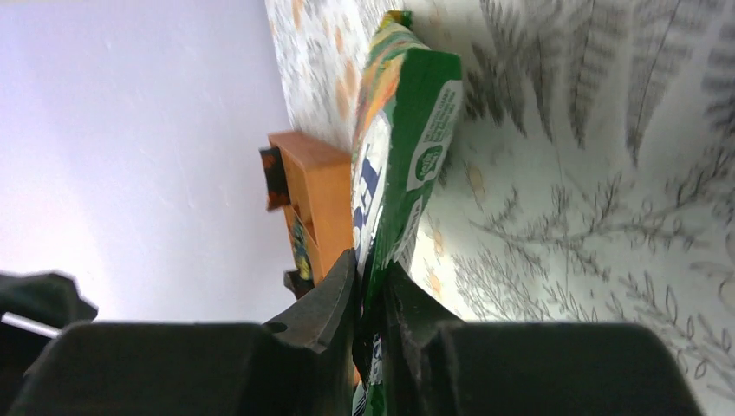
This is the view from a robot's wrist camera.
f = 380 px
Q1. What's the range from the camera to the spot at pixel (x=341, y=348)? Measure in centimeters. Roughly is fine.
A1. It's 8 centimeters away.

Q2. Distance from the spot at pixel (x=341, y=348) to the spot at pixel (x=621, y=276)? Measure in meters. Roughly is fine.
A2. That's roughly 0.09 meters.

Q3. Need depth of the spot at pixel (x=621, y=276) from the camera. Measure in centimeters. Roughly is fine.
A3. 11 centimeters, roughly.

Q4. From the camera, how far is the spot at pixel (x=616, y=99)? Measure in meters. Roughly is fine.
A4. The depth is 0.10 meters.

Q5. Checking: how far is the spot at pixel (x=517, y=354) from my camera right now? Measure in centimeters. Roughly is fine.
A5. Roughly 3 centimeters from the viewpoint.

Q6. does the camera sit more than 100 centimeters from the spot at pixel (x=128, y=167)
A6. no

